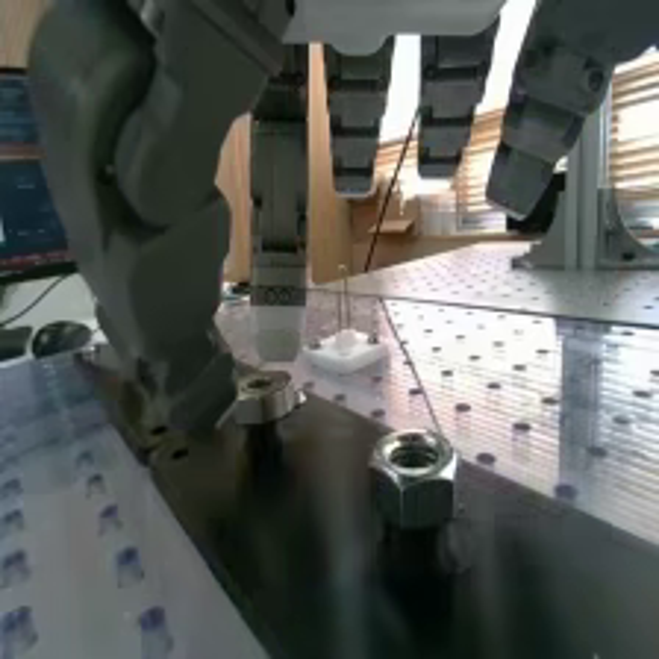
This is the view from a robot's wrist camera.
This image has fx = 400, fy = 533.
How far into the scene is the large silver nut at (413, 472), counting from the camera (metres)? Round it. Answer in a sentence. Its depth is about 0.08 meters.
